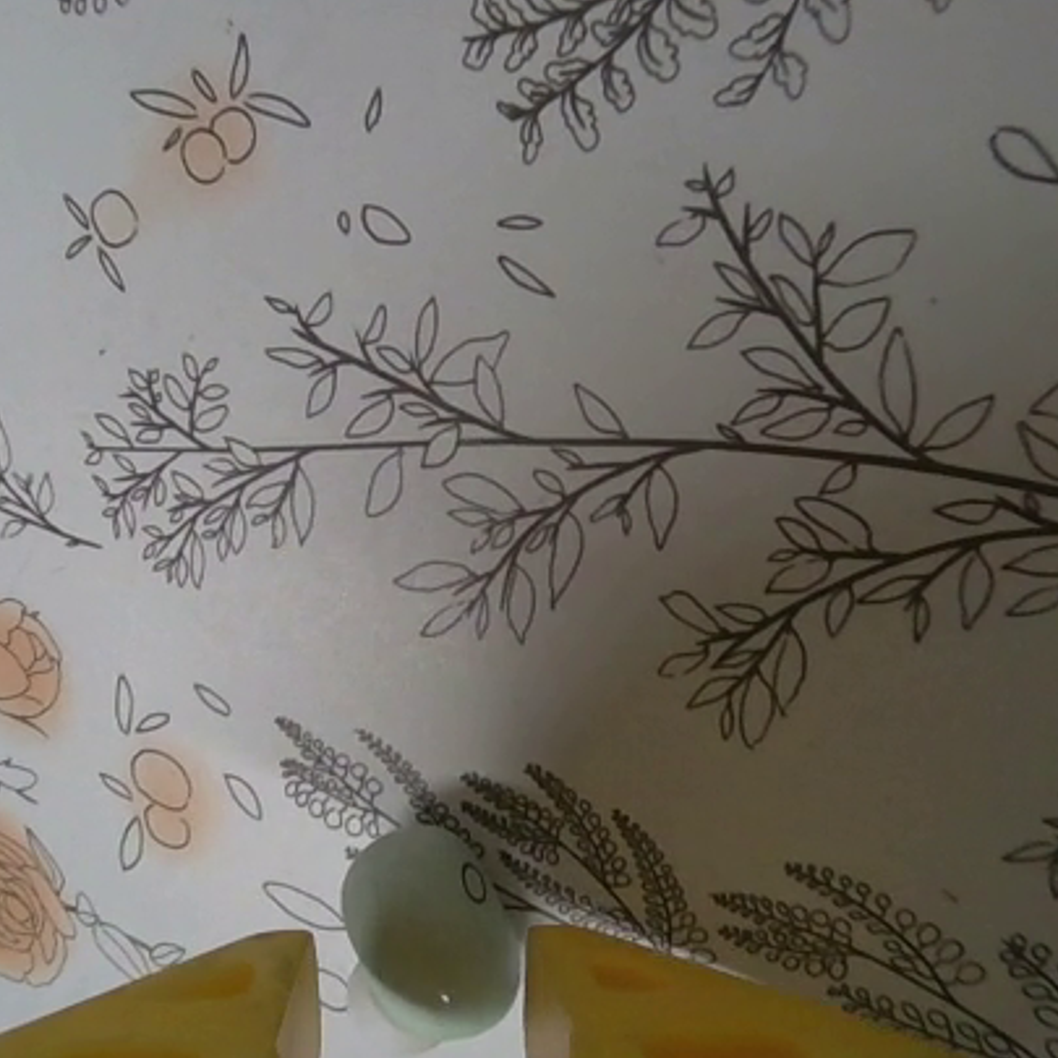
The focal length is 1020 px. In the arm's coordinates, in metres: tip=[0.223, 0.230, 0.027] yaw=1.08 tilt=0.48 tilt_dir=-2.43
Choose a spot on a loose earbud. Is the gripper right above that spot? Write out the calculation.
Loose earbud: at (429, 936)
Spot straight below the gripper: (463, 920)
Error right in the image ≈ -0.003 m
Error up in the image ≈ -0.001 m
Image right, in the arm's axes = (cos(yaw), sin(yaw)) = (cos(1.08), sin(1.08)) = (0.471, 0.882)
Image up, in the arm's axes = (-sin(yaw), cos(yaw)) = (-0.882, 0.471)
Move = error right * image right + error up * image up = -0.003 * (0.471, 0.882) + (-0.001) * (-0.882, 0.471) = (-0.001, -0.003) m
Goal = tip + move = (0.223, 0.230) + (-0.001, -0.003) = (0.222, 0.227) m
Length of the move = sqrt((-0.001)^2 + (-0.003)^2) = 0.003 m
Lined up (within 0.02 m)? 0.003 < 0.02, so yes
